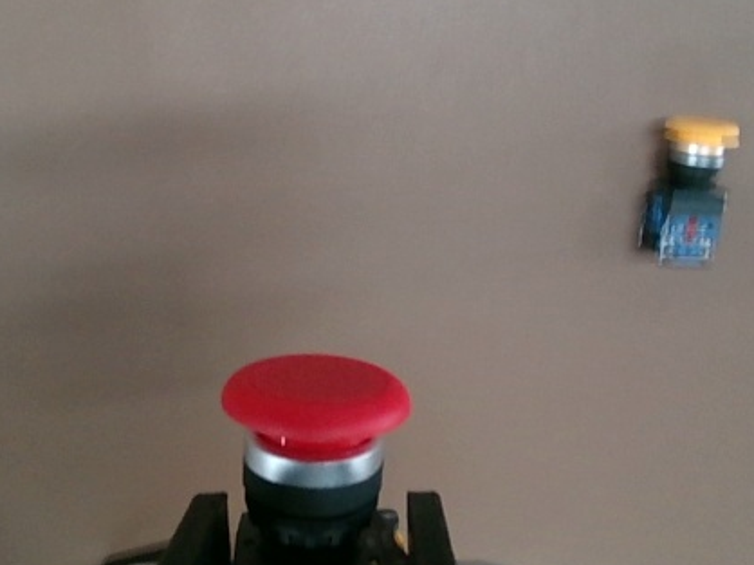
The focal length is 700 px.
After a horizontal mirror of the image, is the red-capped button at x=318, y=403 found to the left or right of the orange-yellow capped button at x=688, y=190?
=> right
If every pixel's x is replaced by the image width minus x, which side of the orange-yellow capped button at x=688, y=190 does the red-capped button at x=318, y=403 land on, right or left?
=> right
